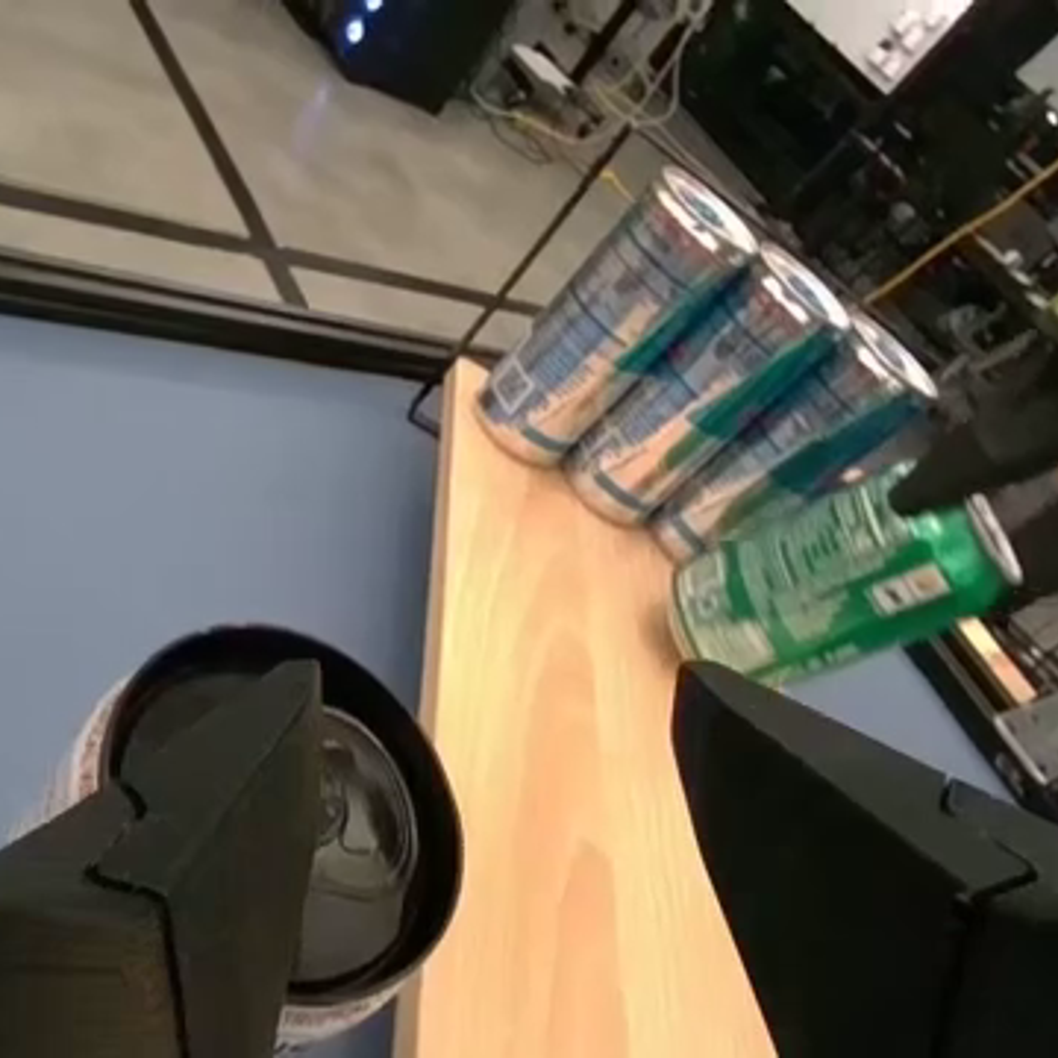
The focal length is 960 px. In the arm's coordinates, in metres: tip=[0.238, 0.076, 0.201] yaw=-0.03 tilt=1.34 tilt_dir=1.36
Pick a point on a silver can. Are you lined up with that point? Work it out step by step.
Silver can: pixel (371, 836)
Spot straight below the gripper: (335, 844)
Gap right in the image ~ 0.005 m
Gap up in the image ~ 0.003 m
Image right, in the arm's axes = (cos(yaw), sin(yaw)) = (cos(-0.03), sin(-0.03)) = (1.000, -0.030)
Image up, in the arm's axes = (-sin(yaw), cos(yaw)) = (0.030, 1.000)
Move = gap right * image right + gap up * image up = 0.005 * (1.000, -0.030) + 0.003 * (0.030, 1.000) = (0.005, 0.003) m
New position = tip + move = (0.238, 0.076) + (0.005, 0.003) = (0.243, 0.079) m
Length of the move = sqrt(0.005**2 + 0.003**2) = 0.006 m
Lined up (within 0.02 m)? 0.006 < 0.02, so yes
